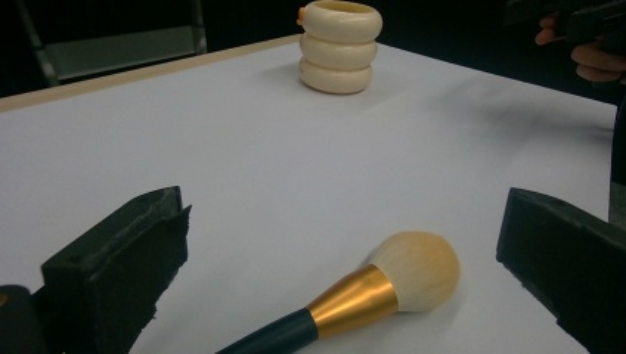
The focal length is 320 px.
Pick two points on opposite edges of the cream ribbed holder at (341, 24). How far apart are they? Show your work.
Physical size ≈ 9.7 cm
Edges: (300, 45), (376, 50)
Apparent size = √((376 - 300)² + (50 - 45)²) = 76 px
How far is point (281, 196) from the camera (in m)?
0.256
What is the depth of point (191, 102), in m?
0.372
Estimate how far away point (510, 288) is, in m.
0.206
